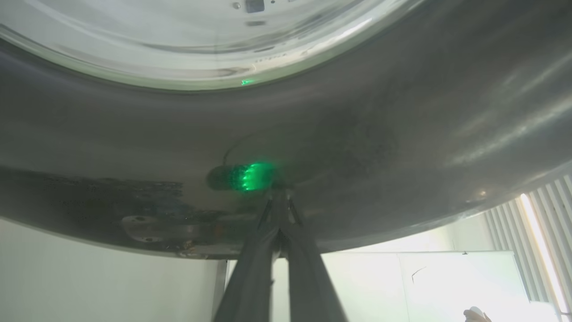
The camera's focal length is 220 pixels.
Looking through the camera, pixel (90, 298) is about 45.9 centimeters away.
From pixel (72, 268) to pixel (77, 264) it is 1.5 centimeters.
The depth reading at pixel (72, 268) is 43.4 centimeters.
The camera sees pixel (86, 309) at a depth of 44.3 centimeters.
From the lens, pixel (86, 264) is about 46.7 centimeters away.
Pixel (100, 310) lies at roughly 47.3 centimeters from the camera.
